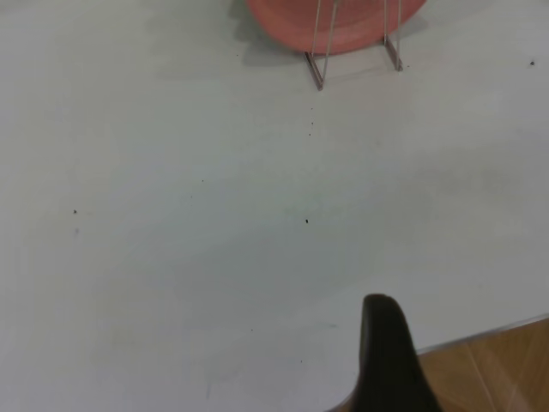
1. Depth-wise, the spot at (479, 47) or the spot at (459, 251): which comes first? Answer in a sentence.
Comparing the spot at (479, 47) with the spot at (459, 251), the nearer to the camera is the spot at (459, 251).
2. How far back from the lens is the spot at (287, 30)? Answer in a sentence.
The camera is separated from the spot at (287, 30) by 53.5 centimeters.
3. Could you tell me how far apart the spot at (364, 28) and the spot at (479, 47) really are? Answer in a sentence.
From the spot at (364, 28) to the spot at (479, 47) it is 12.1 centimeters.
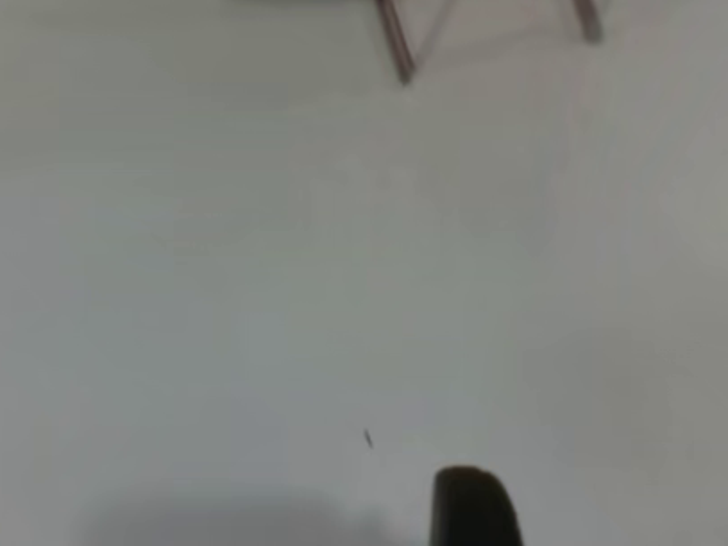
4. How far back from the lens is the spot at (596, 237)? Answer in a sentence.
The camera is separated from the spot at (596, 237) by 47.0 centimeters.
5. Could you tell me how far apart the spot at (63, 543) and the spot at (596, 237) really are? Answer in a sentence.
From the spot at (63, 543) to the spot at (596, 237) it is 25.2 centimeters.
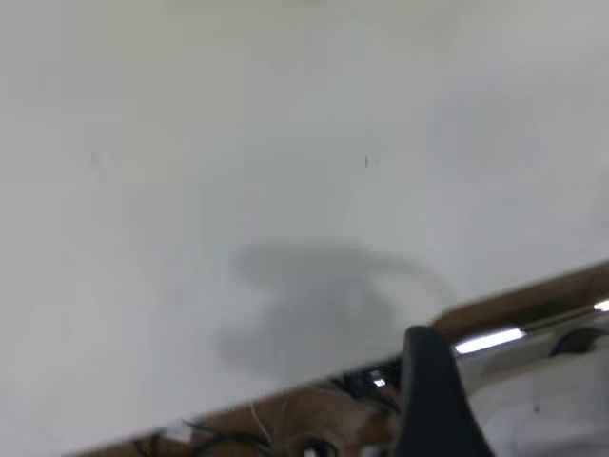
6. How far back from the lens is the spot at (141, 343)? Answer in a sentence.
The camera is separated from the spot at (141, 343) by 46.6 centimeters.
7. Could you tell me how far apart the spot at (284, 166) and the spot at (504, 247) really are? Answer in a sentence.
From the spot at (284, 166) to the spot at (504, 247) it is 18.3 centimeters.
